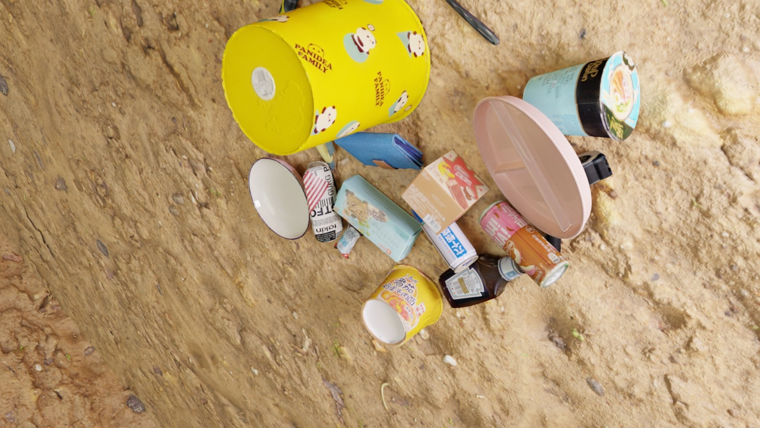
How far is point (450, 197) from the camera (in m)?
0.86
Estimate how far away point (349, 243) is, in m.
1.12
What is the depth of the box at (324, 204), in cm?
111.3
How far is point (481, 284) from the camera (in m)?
0.92
